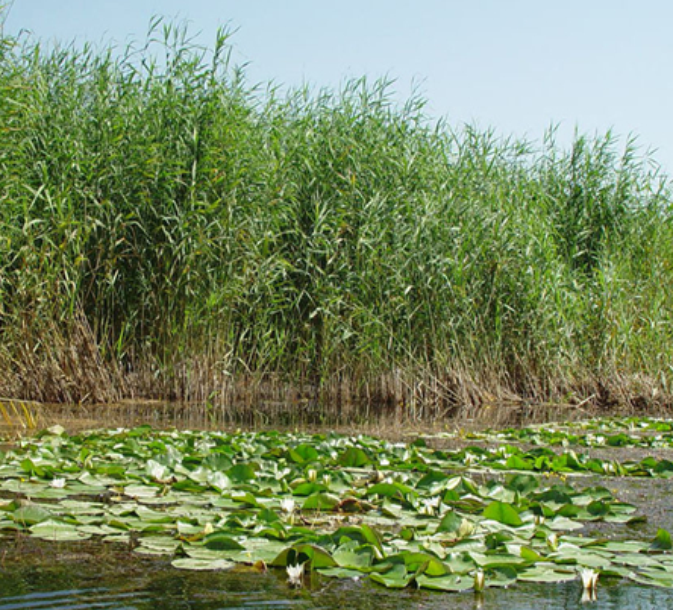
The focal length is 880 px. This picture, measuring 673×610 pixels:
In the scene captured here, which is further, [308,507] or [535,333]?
[535,333]

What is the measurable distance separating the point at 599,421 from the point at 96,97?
222 inches

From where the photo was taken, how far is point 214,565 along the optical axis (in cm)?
262

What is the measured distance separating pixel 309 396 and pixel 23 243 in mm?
3249

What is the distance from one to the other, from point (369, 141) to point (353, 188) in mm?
694

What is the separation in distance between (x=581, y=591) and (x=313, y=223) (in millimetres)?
6903

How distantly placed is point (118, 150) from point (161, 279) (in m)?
1.26

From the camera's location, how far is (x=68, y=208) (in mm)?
7734

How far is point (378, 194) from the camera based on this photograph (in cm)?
900

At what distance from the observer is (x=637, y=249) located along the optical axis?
1082cm

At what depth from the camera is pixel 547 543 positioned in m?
3.02

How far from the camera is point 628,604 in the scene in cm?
254

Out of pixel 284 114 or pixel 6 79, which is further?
pixel 284 114

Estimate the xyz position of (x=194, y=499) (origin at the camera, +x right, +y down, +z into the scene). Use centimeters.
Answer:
(-58, 79, 357)

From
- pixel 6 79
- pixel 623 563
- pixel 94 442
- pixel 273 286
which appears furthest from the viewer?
pixel 273 286

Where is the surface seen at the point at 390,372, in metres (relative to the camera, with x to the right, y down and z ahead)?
(0.55, 0.69, 9.11)

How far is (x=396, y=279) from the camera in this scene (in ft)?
29.5

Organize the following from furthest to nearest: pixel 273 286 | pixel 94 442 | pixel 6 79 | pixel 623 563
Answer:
pixel 273 286 > pixel 6 79 > pixel 94 442 > pixel 623 563

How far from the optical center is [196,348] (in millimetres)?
8352

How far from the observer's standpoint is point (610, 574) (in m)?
2.74

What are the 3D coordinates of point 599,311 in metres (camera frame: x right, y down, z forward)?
(2.92, 0.08, 9.95)

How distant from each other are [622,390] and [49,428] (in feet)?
21.3

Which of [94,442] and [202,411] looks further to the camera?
[202,411]
